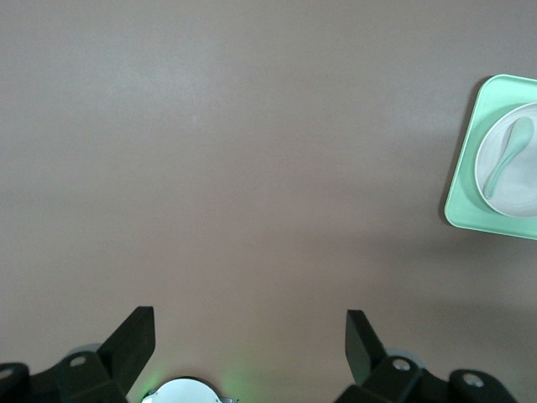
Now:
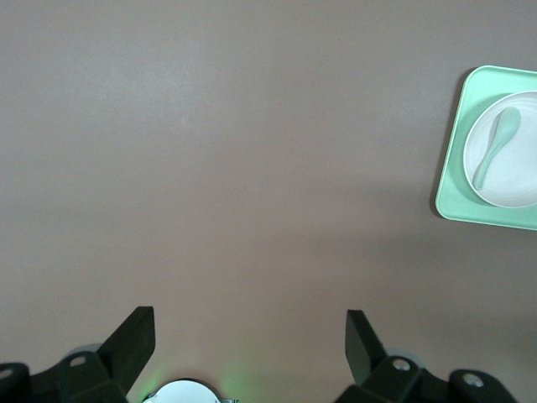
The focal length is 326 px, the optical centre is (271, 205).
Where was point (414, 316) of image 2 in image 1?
[417, 322]
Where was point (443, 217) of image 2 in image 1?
[451, 224]
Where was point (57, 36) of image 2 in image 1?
[69, 28]
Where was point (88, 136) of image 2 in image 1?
[97, 130]
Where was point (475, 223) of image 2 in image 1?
[483, 232]
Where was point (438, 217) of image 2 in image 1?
[446, 224]
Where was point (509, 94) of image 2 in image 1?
[524, 104]
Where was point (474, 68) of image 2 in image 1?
[490, 76]
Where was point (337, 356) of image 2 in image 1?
[339, 359]
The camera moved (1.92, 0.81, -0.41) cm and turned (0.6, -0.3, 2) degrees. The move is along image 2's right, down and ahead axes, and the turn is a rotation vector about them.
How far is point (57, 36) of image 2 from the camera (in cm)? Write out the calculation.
Match in image 1: (69, 28)
Lens distortion: small
Without the rotation = (69, 28) rotated by (-0.6, 0.3, -2) degrees = (67, 40)
Parallax in x = 67 − 57 = 10 px
Pixels from centre = 67 − 271 = -204 px
Depth = (focal length × move right − pixels from centre × move ahead) / parallax = (326 × 1.92 − (-204) × (-0.41)) / 10 = (625.92 − 83.64) / 10 = 542.28 / 10 = 54.2 cm
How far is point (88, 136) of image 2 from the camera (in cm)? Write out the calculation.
Match in image 1: (97, 130)
Lens distortion: small
Without the rotation = (97, 130) rotated by (-0.6, 0.3, -2) degrees = (97, 140)
Parallax in x = 97 − 88 = 9 px, too small to triangulate
Depth ≈ 57.1 cm
